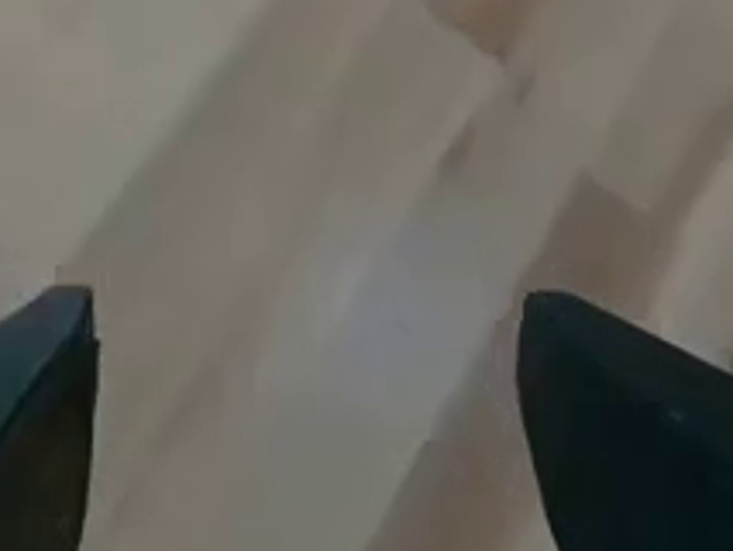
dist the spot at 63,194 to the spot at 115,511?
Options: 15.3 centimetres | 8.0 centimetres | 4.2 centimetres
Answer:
15.3 centimetres
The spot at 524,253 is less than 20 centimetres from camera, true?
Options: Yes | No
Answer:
No
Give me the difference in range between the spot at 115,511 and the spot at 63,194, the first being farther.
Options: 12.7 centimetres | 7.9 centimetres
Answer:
12.7 centimetres
